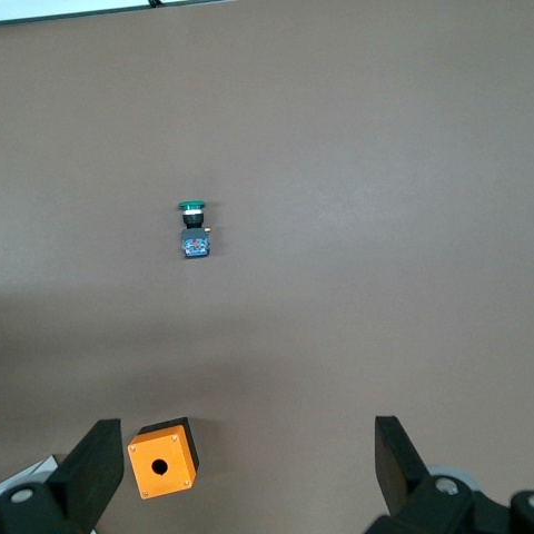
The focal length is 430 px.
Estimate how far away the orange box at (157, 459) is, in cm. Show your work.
Actual span ≈ 8.7 cm
Endpoints: (132, 466), (195, 450)
Apparent span = √((195 − 132)² + (466 − 450)²) = 65 px
Depth = focal length × actual span ÷ apparent span = 430 × 8.7 ÷ 65 = 57.6 cm
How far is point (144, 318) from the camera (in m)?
0.642
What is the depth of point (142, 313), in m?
0.641
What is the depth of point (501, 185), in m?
0.631
